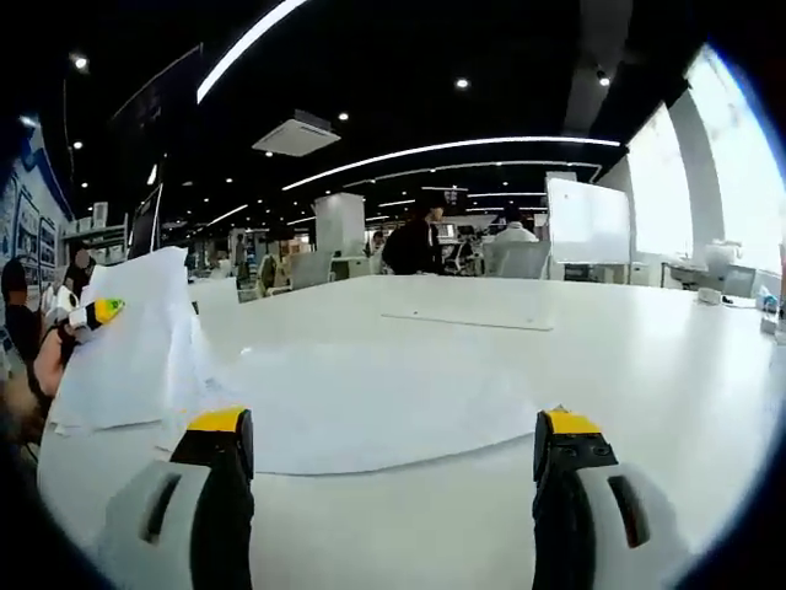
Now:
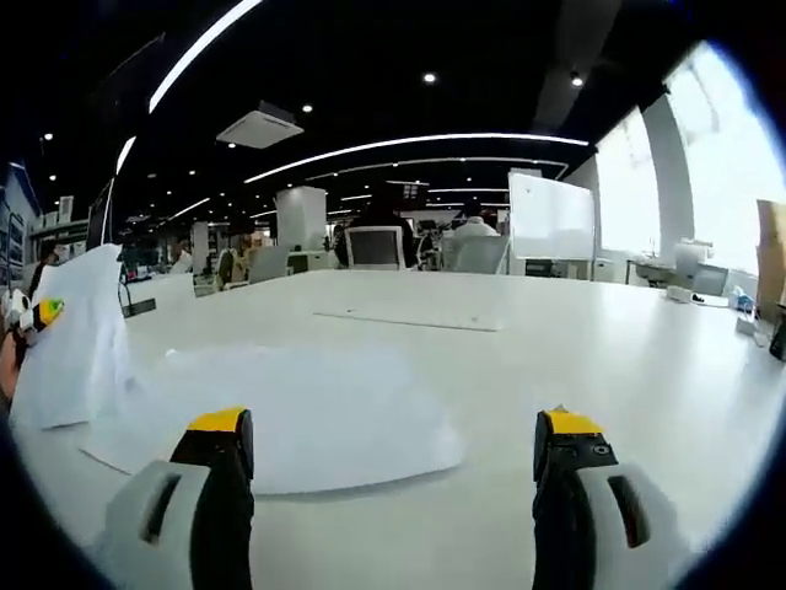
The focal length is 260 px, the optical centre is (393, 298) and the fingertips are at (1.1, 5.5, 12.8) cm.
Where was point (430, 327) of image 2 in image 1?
[476, 328]
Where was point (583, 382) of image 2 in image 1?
[617, 381]
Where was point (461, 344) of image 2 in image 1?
[504, 344]
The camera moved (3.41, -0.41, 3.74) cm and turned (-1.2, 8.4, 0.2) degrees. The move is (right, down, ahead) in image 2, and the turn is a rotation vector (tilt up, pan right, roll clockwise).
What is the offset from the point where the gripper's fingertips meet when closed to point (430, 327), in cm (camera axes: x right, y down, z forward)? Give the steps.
In image 1: (476, 328)
Lens distortion: too large to triangulate
Estimated depth ≈ 34.6 cm
Right of the camera = (x - centre x) × depth / focal length = (430 - 393) × 34.6 / 260 = 4.9 cm
Down from the camera = (y - centre y) × depth / focal length = (327 - 298) × 34.6 / 260 = 3.9 cm
Offset = (right, down, depth) - fingertips = (4.9, 3.9, 34.6) - (1.1, 5.5, 12.8) = (3.8, -1.6, 21.8) cm
Between the fingers? no
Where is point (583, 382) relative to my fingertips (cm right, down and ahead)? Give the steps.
In image 1: (617, 381)
Lens distortion: too large to triangulate
Estimated depth ≈ 17.8 cm
Right of the camera ≈ 17.2 cm
Down from the camera ≈ 7.6 cm
Offset = (right, down, depth) - fingertips = (17.2, 7.6, 17.8) - (1.1, 5.5, 12.8) = (16.1, 2.1, 5.0) cm
Between the fingers? no
